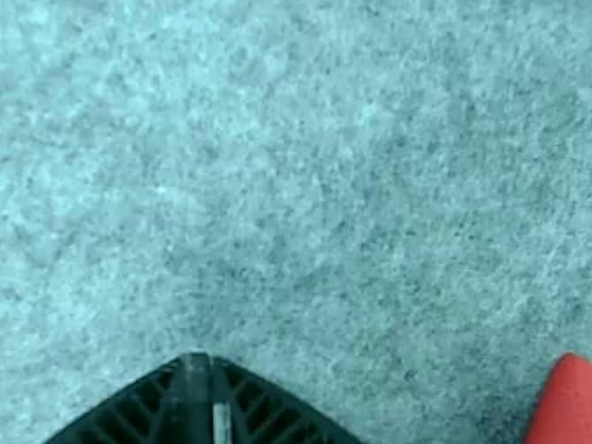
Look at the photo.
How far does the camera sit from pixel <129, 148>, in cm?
12.0
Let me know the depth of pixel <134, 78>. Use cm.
11.9
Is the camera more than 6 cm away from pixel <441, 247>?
yes
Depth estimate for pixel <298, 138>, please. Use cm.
12.6
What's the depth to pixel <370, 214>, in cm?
13.0
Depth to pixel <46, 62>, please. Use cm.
11.6
